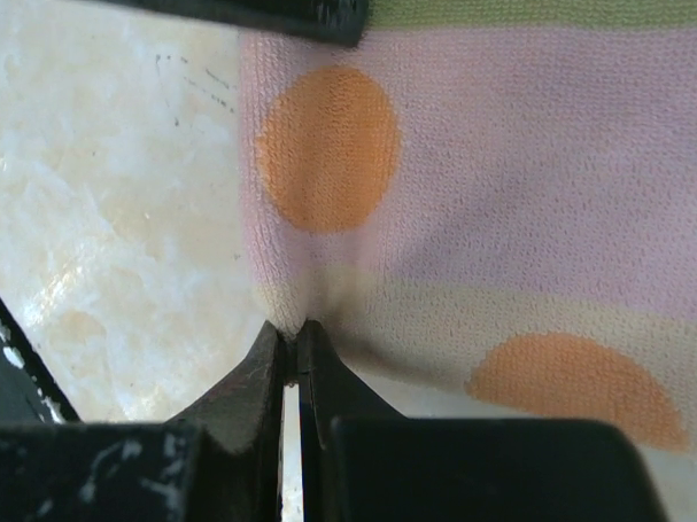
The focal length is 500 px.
Query: How far is point (364, 390) from where the picture was taken? Use meters. Roughly is fine. Just the number.
Result: 0.09
Query: What's the range from the camera to point (483, 141)? Use meters. Roughly is fine. Just the number.
Result: 0.13
Query: Between point (328, 149) and point (145, 116), how far is it? Use meters. Roughly is fine. Just the number.
Result: 0.07
Query: What's the camera depth reading for point (191, 287)? Use meters. Roughly is fine. Just the number.
Result: 0.17
Query: depth of point (145, 116)
Use meters. Roughly is fine. Just the number.
Result: 0.16
Query: the depth at point (647, 109)? Use meters. Roughly is fine. Just the number.
Result: 0.12
Query: Tell me the distance from the camera to point (328, 149). Use meters. Roughly is fine. Just the number.
Result: 0.13
